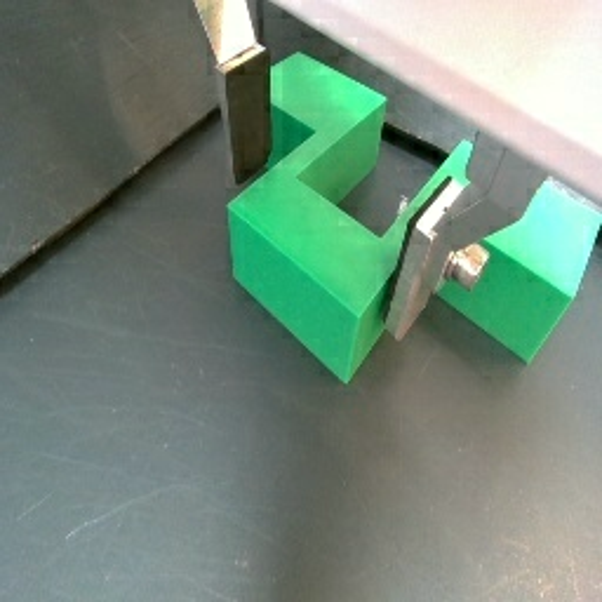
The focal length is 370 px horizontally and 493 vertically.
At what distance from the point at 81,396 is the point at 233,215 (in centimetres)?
7.4

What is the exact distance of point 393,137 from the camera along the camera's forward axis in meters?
0.222

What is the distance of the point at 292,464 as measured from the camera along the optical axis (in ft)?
0.398

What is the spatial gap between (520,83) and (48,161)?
6.95 inches

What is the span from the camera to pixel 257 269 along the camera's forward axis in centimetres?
14.4

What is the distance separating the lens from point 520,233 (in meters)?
0.143

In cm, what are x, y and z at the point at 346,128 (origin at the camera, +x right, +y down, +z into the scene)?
(2.4, -6.1, 17.0)

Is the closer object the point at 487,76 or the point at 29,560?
the point at 487,76

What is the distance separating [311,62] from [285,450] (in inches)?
6.31

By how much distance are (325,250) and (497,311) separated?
7.3 cm

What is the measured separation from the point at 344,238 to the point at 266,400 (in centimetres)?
5.2

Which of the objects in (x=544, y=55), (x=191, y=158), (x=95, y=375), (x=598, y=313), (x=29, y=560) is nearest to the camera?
(x=544, y=55)

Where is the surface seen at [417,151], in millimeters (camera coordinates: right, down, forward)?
(72, -67, 215)

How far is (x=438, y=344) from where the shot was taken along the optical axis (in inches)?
5.82

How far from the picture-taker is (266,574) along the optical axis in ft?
0.344

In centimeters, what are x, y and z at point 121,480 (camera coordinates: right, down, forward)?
(-5.5, 4.2, 11.6)

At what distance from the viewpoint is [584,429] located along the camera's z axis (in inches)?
5.18

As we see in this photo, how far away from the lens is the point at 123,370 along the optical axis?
0.447 feet

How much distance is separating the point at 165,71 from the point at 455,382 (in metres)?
0.184

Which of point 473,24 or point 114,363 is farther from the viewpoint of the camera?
point 114,363

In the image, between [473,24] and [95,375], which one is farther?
[95,375]

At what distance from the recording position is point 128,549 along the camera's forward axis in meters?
0.107

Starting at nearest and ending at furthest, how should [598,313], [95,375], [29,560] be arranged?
1. [29,560]
2. [95,375]
3. [598,313]
